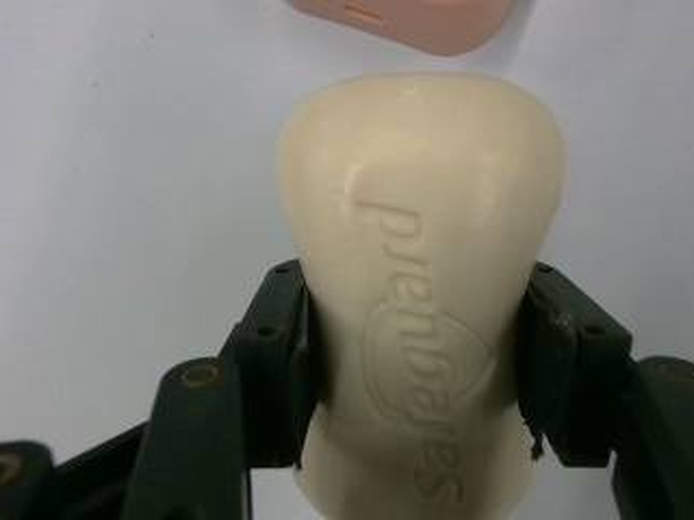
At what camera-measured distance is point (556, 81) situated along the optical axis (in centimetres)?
15.5

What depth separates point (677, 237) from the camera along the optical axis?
14.8cm

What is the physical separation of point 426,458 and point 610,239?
0.11 m

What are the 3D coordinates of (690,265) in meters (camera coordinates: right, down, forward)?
(0.113, 0.002, 0.147)

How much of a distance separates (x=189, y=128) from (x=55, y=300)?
0.283 feet

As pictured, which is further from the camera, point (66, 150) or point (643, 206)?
point (66, 150)

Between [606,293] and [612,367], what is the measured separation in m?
0.10

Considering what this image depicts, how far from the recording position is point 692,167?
147mm

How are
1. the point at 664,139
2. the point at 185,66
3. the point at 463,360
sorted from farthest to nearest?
the point at 185,66 > the point at 664,139 > the point at 463,360

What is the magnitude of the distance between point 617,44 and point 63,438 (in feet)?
0.82

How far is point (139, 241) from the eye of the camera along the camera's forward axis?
0.18 meters

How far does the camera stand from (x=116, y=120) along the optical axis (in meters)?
0.18

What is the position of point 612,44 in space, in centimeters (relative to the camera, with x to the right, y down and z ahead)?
(8.9, -7.2, 15.2)

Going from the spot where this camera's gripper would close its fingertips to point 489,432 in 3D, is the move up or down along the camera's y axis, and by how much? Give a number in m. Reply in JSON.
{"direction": "down", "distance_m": 0.023}

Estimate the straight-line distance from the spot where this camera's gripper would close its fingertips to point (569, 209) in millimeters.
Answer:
76

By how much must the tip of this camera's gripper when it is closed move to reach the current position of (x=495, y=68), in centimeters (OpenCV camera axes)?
(3.6, -7.3, 4.6)

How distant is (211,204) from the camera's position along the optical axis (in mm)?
177

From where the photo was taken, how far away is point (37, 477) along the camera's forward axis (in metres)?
0.05

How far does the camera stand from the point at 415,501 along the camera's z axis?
3.26 inches

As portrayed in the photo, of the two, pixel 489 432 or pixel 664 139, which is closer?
pixel 489 432

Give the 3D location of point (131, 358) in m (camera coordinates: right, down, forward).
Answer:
(-0.082, 0.038, 0.184)

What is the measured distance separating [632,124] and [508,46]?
0.05 m

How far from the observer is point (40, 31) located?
0.19 m

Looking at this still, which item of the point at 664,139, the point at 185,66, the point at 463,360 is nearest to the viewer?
the point at 463,360

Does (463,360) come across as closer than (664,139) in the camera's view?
Yes

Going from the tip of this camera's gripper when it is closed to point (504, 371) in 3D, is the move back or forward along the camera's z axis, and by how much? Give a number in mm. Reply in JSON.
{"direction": "back", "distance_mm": 30}
